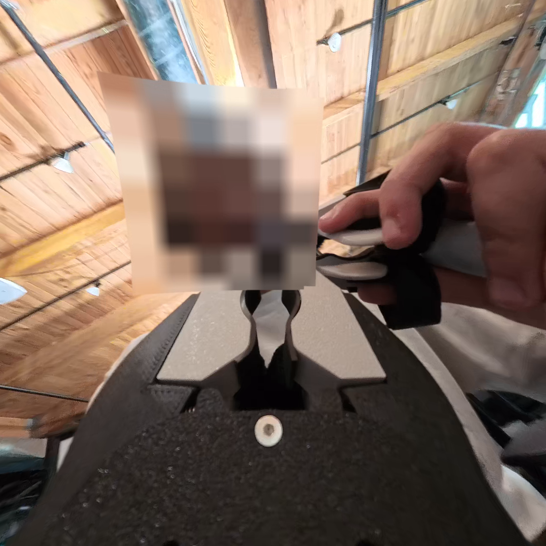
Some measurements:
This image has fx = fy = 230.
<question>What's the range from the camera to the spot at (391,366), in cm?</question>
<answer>6.7</answer>
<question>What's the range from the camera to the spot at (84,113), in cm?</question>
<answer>148.8</answer>
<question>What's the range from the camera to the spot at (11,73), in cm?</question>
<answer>154.3</answer>
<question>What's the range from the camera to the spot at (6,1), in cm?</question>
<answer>115.3</answer>
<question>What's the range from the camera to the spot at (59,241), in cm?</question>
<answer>218.4</answer>
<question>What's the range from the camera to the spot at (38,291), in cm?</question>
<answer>246.7</answer>
